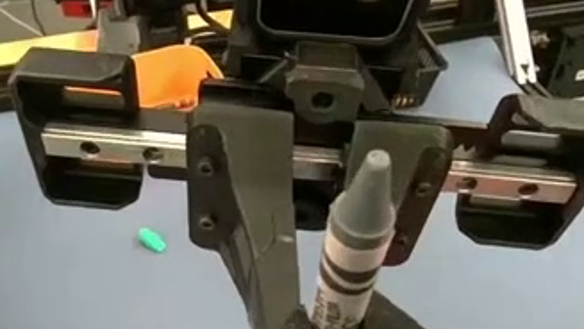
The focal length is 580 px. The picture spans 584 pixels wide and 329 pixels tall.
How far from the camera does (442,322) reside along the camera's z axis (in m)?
0.40

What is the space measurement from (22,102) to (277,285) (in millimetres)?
91

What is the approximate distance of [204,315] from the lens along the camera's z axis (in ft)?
1.32

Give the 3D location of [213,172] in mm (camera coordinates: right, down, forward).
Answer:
(-23, 3, 168)

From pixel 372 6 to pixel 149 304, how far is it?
309 mm

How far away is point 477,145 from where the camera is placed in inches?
7.31

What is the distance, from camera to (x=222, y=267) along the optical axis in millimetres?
440

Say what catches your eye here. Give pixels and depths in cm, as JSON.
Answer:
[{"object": "grey crayon", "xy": [350, 260], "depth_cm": 8.0}]

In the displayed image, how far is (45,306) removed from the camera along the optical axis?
41.1 centimetres

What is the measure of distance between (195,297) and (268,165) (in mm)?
283

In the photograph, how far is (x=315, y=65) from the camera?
175 mm

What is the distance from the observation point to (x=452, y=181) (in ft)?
0.61

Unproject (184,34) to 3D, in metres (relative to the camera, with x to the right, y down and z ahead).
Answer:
(-0.119, -0.141, 0.646)

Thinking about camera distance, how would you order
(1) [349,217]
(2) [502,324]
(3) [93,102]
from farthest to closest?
(2) [502,324] > (3) [93,102] > (1) [349,217]

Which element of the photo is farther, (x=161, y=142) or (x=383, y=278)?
(x=383, y=278)

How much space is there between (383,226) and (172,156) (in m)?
0.12

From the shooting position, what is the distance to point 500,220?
213 mm

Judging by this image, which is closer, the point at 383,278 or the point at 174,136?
the point at 174,136
